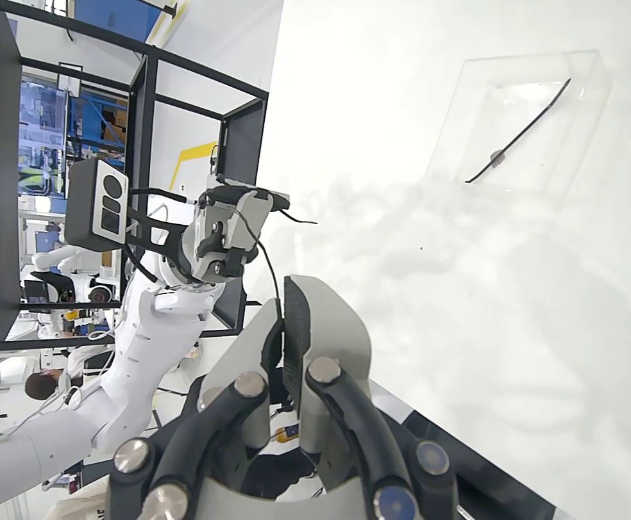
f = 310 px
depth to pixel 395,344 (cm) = 33.5
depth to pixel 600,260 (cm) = 21.0
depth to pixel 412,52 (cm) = 34.1
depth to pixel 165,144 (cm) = 369.3
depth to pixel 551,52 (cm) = 23.9
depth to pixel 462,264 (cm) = 28.7
